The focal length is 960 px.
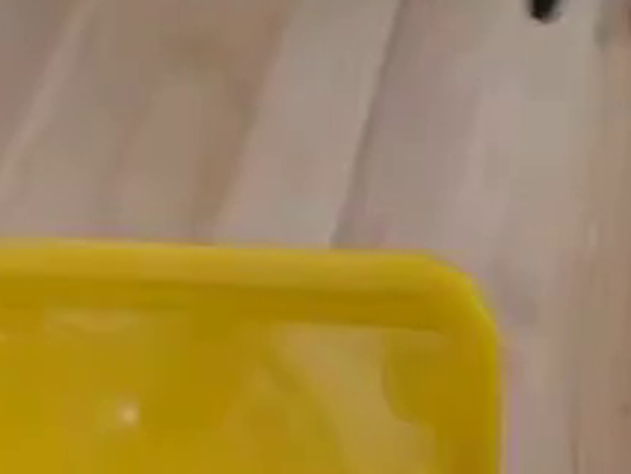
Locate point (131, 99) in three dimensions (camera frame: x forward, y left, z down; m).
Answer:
(0.423, 0.077, -0.057)

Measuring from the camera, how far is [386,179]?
0.406 metres

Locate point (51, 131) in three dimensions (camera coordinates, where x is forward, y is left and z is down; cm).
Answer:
(41.3, 10.8, -4.2)

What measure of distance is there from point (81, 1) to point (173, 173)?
103 mm

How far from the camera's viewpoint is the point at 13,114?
417 mm

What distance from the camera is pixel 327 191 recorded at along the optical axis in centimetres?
40.1

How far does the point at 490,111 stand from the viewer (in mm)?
427

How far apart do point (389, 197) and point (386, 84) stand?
0.059 meters

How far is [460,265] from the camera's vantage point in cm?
38.5

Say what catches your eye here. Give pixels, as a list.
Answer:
- yellow basket (472, 386)

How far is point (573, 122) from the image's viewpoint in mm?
425

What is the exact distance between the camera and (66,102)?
1.380ft

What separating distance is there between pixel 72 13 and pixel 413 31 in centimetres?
15.2

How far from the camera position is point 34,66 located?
431 mm

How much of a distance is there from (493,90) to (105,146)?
16.9 centimetres
